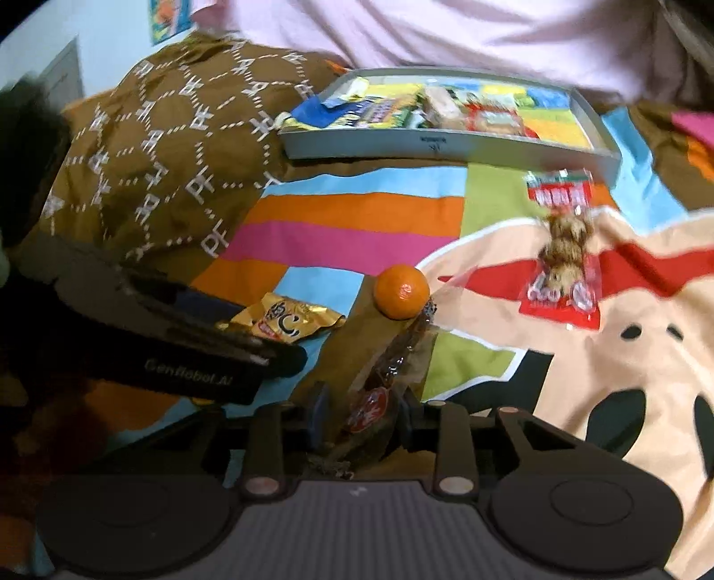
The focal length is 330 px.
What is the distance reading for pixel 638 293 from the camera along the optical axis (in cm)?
16.0

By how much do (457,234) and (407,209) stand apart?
0.151ft

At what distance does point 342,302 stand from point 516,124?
23.2 cm

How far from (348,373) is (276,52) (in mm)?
437

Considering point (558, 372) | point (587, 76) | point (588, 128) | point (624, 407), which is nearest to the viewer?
point (624, 407)

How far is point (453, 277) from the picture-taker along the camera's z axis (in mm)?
228

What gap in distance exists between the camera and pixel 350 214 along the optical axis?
26.7 cm

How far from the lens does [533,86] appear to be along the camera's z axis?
354 millimetres

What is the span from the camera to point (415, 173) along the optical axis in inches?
10.94

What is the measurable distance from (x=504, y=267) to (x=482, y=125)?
0.477ft

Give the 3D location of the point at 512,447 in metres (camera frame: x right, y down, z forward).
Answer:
(0.036, 0.033, 0.068)

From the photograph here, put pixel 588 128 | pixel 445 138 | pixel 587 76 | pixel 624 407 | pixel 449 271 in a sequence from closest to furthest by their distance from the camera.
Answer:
pixel 624 407 → pixel 449 271 → pixel 445 138 → pixel 588 128 → pixel 587 76

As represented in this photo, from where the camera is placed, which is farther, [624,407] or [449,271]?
[449,271]

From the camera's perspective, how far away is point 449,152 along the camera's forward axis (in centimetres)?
26.9

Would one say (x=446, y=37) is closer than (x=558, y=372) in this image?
No

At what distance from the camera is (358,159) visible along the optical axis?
0.321m

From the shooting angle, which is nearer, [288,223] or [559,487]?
[559,487]

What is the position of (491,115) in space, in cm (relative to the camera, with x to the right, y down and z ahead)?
(12.6, -18.7, 26.0)

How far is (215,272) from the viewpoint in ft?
0.830

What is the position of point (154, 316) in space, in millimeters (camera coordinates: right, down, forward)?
(-75, 3, 104)

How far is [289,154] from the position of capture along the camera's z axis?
1.083 ft

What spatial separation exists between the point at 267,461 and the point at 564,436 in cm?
7.2

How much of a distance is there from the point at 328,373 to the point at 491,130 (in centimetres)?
25.2
